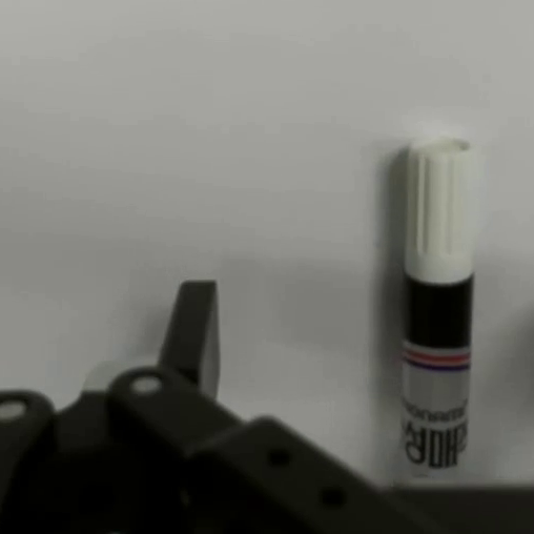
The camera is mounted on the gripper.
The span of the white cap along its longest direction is 3.1 centimeters.
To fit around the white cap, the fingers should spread 1.4 centimeters.
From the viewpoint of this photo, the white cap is 15.7 centimeters away.
